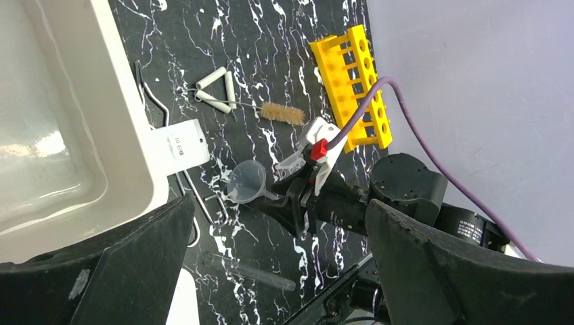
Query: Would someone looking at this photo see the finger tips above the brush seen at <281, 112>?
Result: no
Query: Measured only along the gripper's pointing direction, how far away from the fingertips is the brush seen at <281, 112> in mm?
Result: 289 mm
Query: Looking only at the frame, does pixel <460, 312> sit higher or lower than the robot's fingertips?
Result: lower
